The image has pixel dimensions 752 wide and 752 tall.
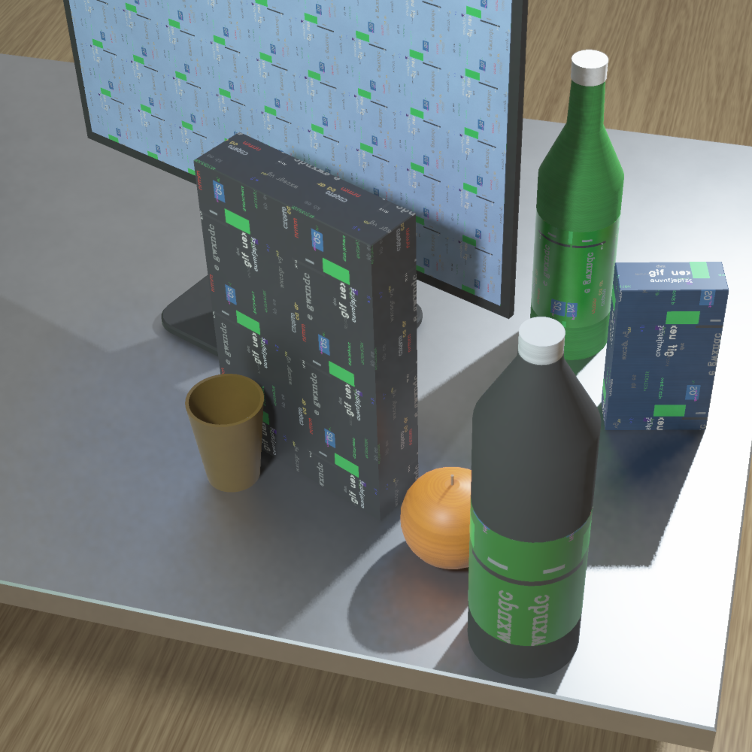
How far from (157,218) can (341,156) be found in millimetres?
381

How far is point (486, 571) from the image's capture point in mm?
1096

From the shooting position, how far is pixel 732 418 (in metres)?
1.365

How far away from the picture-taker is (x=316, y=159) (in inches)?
52.05

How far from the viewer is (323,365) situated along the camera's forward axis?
121.1 centimetres

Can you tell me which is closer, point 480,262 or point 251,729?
point 480,262

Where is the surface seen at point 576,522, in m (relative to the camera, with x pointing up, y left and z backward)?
(-0.102, -0.140, -1.054)

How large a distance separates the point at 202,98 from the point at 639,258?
0.481 m

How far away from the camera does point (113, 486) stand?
1321 millimetres

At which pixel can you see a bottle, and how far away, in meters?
(531, 508), 1.030 meters

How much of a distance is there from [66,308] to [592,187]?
54.7 cm

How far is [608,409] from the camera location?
1.340 m

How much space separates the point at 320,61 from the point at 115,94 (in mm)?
285

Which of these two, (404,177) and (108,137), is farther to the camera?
(108,137)

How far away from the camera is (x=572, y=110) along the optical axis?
128.2 centimetres

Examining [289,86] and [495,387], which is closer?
[495,387]

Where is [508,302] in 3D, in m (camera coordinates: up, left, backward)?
(0.062, -0.112, -1.276)

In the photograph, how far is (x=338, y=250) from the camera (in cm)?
111.5
